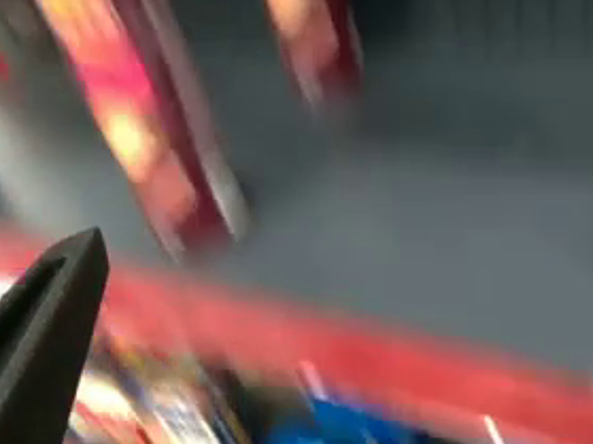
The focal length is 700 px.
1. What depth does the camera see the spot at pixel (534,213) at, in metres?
0.391 m
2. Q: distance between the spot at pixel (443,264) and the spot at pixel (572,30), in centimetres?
24.9 cm
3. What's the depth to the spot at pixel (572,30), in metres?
0.518 m
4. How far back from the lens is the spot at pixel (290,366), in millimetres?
401 mm
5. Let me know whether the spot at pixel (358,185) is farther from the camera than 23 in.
No
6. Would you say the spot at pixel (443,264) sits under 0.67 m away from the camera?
Yes
